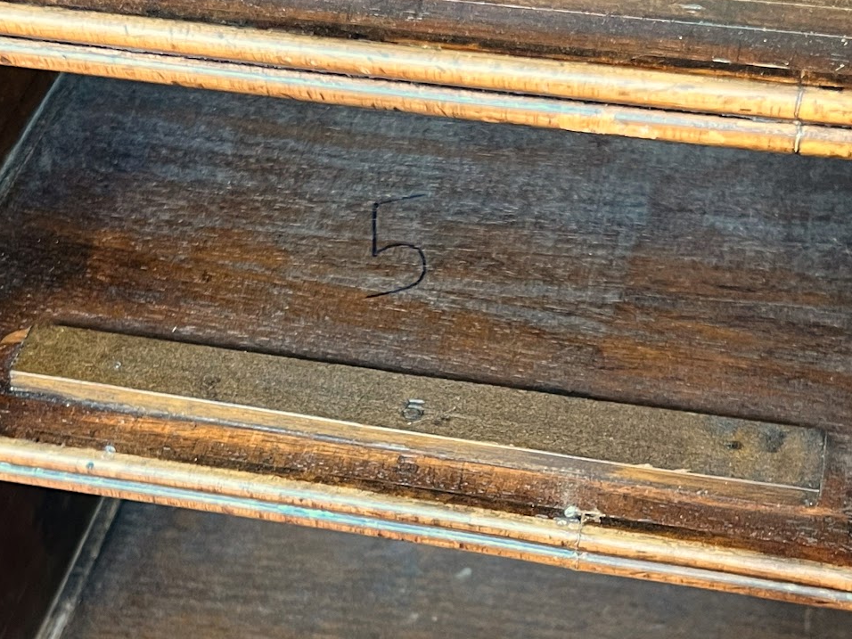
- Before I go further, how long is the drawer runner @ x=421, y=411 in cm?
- Somewhere around 24.0 cm.
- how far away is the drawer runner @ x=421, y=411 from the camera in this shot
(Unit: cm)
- About 70.8 cm from the camera.
